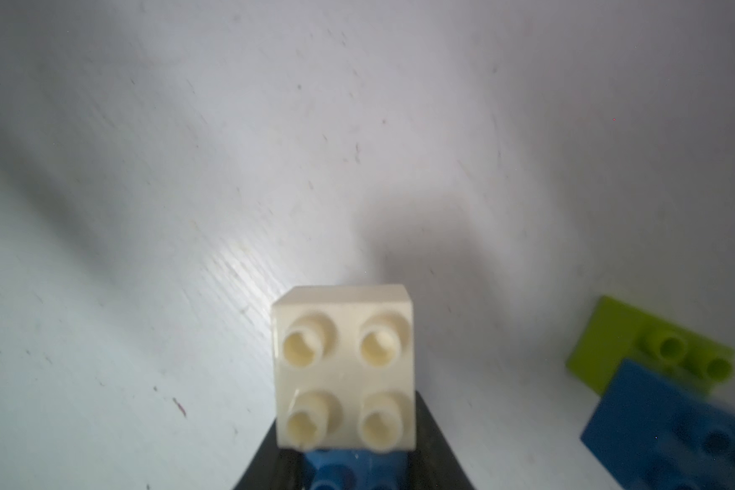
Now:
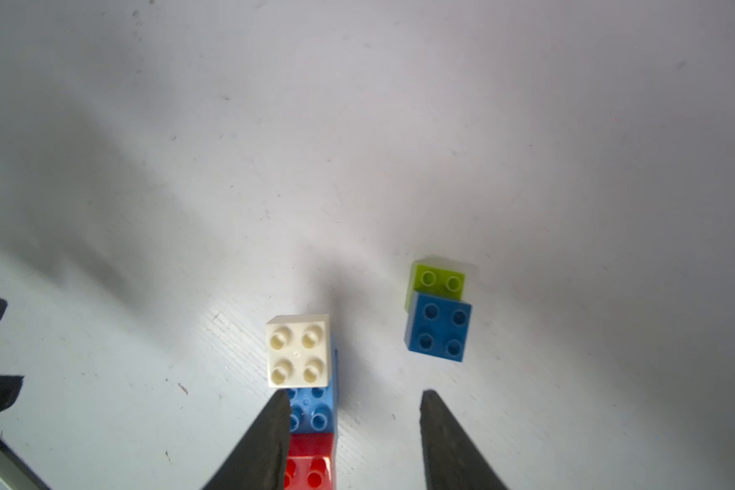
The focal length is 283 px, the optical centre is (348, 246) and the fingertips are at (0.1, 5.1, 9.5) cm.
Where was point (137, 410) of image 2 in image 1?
[108, 422]
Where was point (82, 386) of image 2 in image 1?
[24, 369]
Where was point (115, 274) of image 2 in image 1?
[76, 208]
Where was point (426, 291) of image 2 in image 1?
[652, 368]
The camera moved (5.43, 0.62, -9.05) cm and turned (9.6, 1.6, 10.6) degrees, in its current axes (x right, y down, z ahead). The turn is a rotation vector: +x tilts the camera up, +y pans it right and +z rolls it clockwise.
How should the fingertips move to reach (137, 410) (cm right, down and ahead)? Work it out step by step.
Match in image 1: (108, 422)
Lens distortion: small
Without the rotation = (108, 422) rotated by (-9.6, -1.6, -10.6) degrees = (104, 555)
Disparity in y = 555 - 410 = 145 px
Pixels from centre = 555 - 246 = 309 px
Depth = (focal length * move down - pixels from centre * move ahead) / disparity = (283 * 0.62 - 309 * (-9.05)) / 145 = (175.46 - (-2796.45)) / 145 = 2971.91 / 145 = 20.5 cm
Right of the camera: about -15.3 cm
Down from the camera: about 11.1 cm
From the fingertips = (right, down, depth) - fingertips = (-15.3, 11.1, 20.5) - (0.1, 5.1, 9.5) = (-15.4, 6.0, 11.0) cm
Is that point where the fingertips would close? no
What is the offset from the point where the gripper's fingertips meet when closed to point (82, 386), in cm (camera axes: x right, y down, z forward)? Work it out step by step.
Match in image 1: (24, 369)
Lens distortion: small
Without the rotation = (24, 369) rotated by (-9.6, -1.6, -10.6) degrees = (2, 506)
Disparity in y = 506 - 386 = 120 px
Pixels from centre = 506 - 246 = 260 px
Depth = (focal length * move down - pixels from centre * move ahead) / disparity = (283 * 0.62 - 260 * (-9.05)) / 120 = (175.46 - (-2353)) / 120 = 2528.46 / 120 = 21.1 cm
Right of the camera: about -20.0 cm
Down from the camera: about 9.7 cm
From the fingertips = (right, down, depth) - fingertips = (-20.0, 9.7, 21.1) - (0.1, 5.1, 9.5) = (-20.1, 4.6, 11.6) cm
Is that point where the fingertips would close? no
